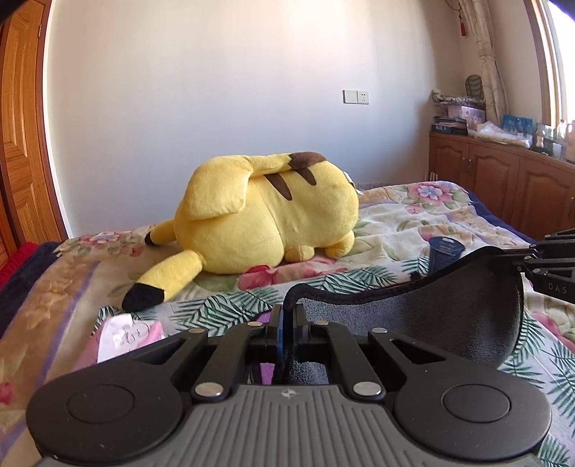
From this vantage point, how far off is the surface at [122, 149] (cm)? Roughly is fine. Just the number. 119
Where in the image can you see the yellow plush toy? [272, 223]
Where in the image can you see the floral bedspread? [413, 223]
